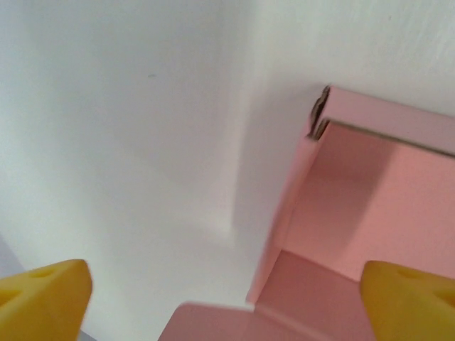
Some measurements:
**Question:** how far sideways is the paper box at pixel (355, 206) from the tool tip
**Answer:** Right by 6.0 cm.

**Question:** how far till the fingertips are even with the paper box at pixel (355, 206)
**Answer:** About 4.4 cm.

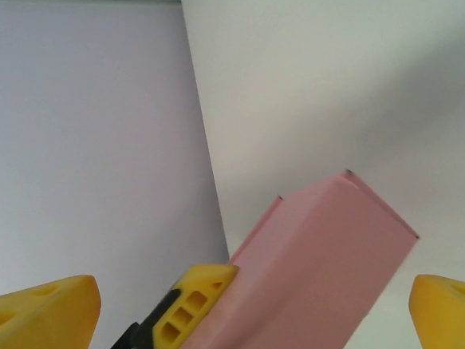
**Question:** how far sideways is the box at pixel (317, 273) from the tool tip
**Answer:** Right by 2.3 cm.

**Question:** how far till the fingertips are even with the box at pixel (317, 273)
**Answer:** About 1.9 cm.

